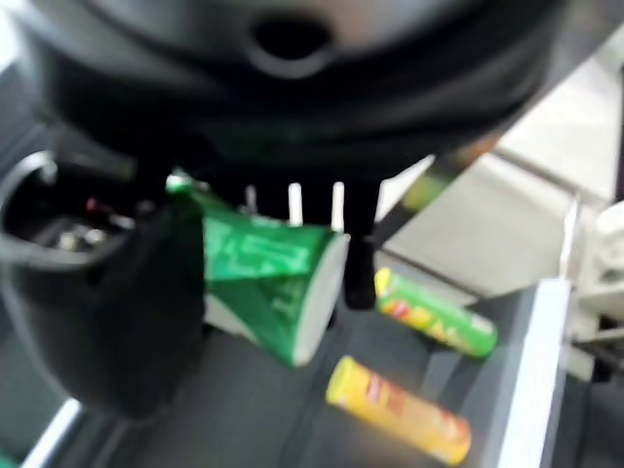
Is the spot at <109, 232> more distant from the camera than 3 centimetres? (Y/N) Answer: Y
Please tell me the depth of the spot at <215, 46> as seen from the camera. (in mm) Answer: About 46 millimetres from the camera.
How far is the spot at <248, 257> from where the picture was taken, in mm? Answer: Its depth is about 87 millimetres.
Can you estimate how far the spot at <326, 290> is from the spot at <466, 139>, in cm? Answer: I'd say 5.6 centimetres.
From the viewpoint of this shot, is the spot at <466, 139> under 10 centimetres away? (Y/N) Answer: Y
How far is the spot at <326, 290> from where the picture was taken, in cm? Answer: Somewhere near 9.5 centimetres.
